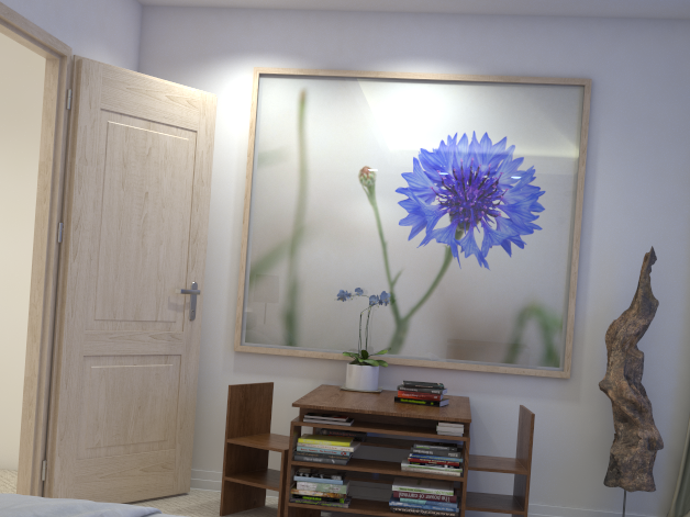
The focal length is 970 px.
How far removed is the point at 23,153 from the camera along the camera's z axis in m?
5.16

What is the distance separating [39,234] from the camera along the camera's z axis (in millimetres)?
4157

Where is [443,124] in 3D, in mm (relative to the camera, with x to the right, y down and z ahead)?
(488, -666, 4904)

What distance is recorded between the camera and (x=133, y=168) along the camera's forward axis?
4481 millimetres

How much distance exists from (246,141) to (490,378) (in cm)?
173

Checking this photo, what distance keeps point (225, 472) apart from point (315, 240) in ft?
4.13

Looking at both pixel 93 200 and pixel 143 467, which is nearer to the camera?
pixel 93 200

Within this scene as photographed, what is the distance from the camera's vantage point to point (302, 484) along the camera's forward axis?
4.01 metres

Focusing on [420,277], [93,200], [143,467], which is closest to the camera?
[93,200]

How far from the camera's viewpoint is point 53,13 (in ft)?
13.2

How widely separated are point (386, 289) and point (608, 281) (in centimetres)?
108

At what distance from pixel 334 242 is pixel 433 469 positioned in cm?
142

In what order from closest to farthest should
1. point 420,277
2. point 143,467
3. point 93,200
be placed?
point 93,200 → point 143,467 → point 420,277

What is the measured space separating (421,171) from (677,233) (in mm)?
1266

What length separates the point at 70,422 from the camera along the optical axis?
423cm

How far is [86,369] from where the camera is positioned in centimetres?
430

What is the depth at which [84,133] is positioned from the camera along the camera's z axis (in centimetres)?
424

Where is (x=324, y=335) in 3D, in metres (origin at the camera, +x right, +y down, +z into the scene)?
(-0.10, 0.39, 4.93)

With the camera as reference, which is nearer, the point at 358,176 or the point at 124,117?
the point at 124,117

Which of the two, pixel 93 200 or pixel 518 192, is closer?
pixel 93 200

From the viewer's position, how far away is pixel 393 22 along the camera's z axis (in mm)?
4963

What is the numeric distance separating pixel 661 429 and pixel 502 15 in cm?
217

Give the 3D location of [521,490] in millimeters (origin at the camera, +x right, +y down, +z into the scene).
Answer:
(781, 1029, 4315)
